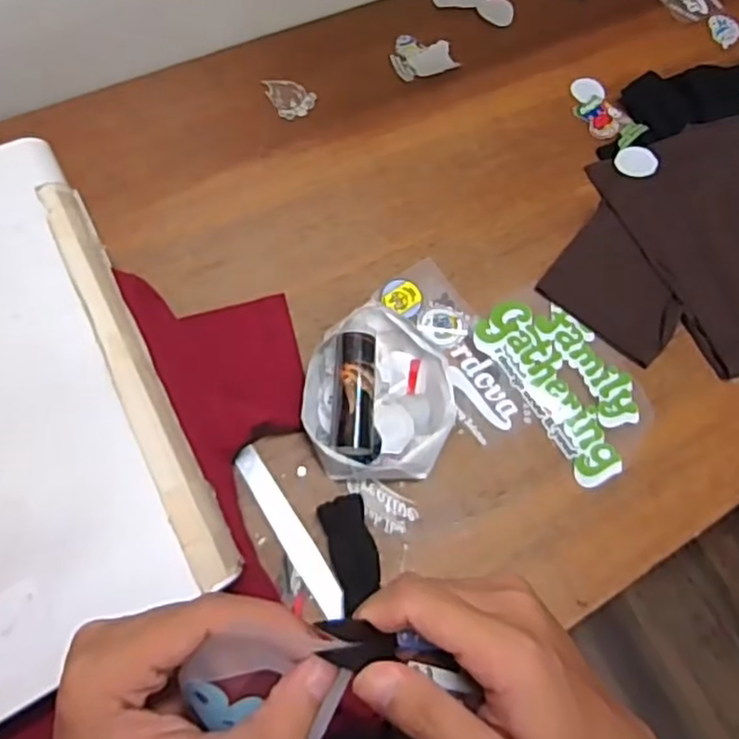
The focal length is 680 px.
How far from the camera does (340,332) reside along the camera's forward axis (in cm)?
80.4

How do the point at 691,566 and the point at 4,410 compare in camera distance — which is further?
the point at 691,566

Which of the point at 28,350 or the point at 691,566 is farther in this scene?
the point at 691,566

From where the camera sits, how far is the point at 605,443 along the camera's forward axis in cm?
83.1

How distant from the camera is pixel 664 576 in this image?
159.8cm

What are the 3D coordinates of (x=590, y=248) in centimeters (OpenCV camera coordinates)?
(30.8, -17.3, 93.0)

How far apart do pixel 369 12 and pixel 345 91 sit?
0.19 metres

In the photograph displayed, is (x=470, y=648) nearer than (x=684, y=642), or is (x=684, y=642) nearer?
(x=470, y=648)

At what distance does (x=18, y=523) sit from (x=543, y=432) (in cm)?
55.7

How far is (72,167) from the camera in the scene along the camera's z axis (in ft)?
2.99

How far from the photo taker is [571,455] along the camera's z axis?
2.723ft

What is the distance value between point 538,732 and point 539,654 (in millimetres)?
24

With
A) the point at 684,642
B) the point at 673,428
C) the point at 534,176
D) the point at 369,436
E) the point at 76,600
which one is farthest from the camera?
the point at 684,642

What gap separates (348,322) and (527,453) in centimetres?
26.1

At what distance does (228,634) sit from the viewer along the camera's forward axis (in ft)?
0.87

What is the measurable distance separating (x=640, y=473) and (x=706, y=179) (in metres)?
0.44

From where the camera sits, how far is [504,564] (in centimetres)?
78.9

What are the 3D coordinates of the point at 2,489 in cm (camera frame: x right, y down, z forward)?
(-30.7, 9.4, 59.9)

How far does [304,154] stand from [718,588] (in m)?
1.34

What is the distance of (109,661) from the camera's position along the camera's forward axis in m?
0.26

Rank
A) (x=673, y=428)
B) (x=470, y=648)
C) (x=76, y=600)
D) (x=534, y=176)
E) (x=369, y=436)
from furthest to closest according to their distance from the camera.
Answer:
(x=534, y=176)
(x=673, y=428)
(x=369, y=436)
(x=76, y=600)
(x=470, y=648)

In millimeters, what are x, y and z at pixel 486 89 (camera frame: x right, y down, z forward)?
(184, -442, 1008)

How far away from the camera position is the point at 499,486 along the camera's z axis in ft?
2.68
